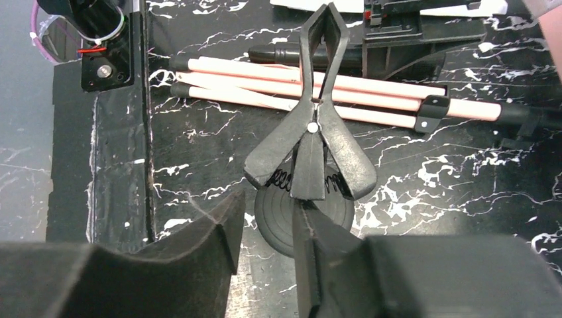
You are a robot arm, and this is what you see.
Find the distance between the black spring clip seen at (318, 132) and the camera. In m, please. Reply in plain English. -> The depth of the black spring clip seen at (318, 132) is 0.110 metres.
What distance separates the black spring clip seen at (318, 132) from the point at (273, 52) (m)? Reply in plain English. -> From the black spring clip seen at (318, 132) to the point at (273, 52) it is 0.279 metres.
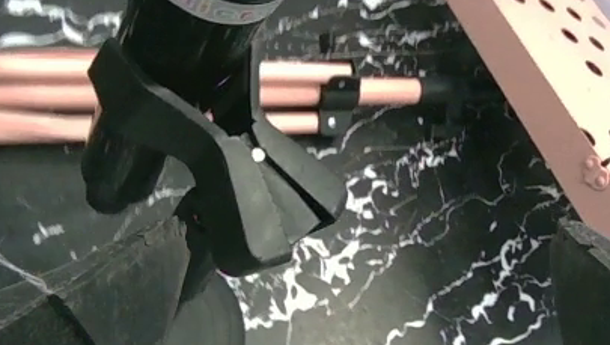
Find the distance between the point at (414, 279) and the camera. In m, please. Reply in plain English. -> The depth of the point at (414, 279) is 0.454 metres.
What distance separates the black clip seen at (210, 157) from the point at (493, 333) (m)? Reply in plain English. -> From the black clip seen at (210, 157) to the point at (493, 333) it is 0.338 metres.
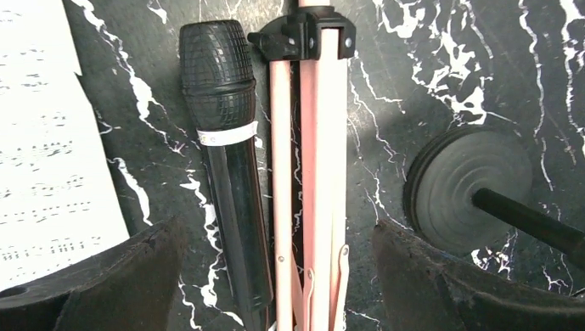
Find the distance between the point at (399, 71) and the camera. In m, please. Reply in plain English. -> The depth of the point at (399, 71) is 0.275 metres.
What distance separates the point at (314, 243) from the microphone seen at (227, 167) (m)? Reply in plain English. -> From the point at (314, 243) to the microphone seen at (227, 167) it is 0.079 metres.
